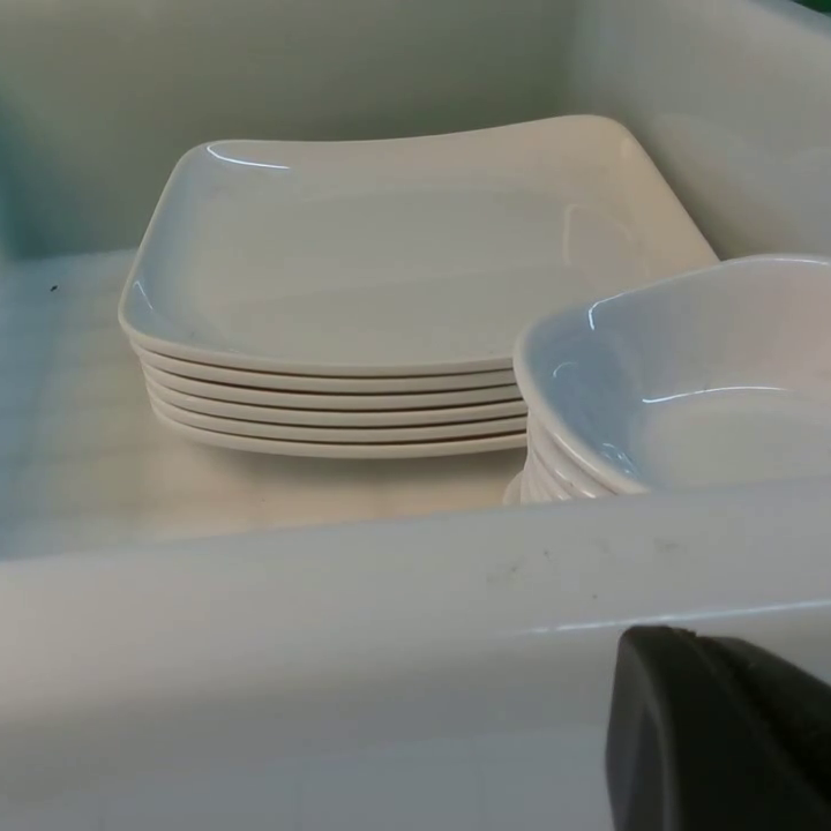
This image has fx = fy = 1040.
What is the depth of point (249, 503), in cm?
38.8
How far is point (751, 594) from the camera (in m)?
0.14
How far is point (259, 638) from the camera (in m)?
0.14
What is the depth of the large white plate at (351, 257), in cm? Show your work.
Real span ≈ 23.6 cm
Edge pixels: (132, 272), (698, 230)
Span in the image = √((698 - 132)² + (272 - 230)²) = 568 px
Depth = focal length × real span / span in the image = 1040 × 23.6 / 568 = 43.2 cm
